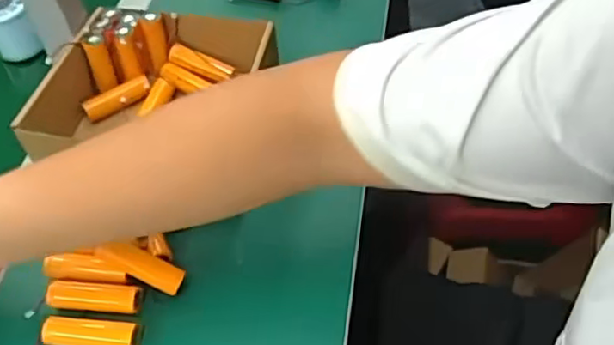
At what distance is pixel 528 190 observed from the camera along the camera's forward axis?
35.7 centimetres

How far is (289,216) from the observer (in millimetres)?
523

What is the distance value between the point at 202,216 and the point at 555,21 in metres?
0.26

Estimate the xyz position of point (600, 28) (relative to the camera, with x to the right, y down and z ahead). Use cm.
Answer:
(13.5, -6.6, 27.8)

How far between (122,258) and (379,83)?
0.27 m

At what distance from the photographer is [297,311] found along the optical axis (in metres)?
0.53

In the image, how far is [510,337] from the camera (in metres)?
0.66

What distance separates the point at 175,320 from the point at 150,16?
1.031 ft

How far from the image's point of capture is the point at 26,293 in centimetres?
50.4

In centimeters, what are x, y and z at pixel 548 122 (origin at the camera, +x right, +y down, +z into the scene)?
(12.0, -2.5, 30.2)

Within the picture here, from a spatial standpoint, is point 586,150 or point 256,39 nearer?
point 586,150

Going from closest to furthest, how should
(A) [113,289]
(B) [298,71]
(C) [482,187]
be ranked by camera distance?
(C) [482,187], (B) [298,71], (A) [113,289]

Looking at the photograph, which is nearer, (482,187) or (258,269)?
(482,187)

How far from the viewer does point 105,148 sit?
0.39 meters

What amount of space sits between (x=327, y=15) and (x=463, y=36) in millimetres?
457

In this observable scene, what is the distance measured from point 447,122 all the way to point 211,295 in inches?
11.01

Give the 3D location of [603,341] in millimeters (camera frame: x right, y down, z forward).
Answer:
(165, 94, 341)

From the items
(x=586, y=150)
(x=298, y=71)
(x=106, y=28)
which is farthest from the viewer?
(x=106, y=28)

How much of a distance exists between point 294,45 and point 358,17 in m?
0.09

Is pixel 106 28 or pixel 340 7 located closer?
pixel 106 28

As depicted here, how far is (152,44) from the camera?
2.154 ft

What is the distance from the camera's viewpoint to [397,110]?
1.133 ft

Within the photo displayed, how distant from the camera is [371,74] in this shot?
1.189 feet
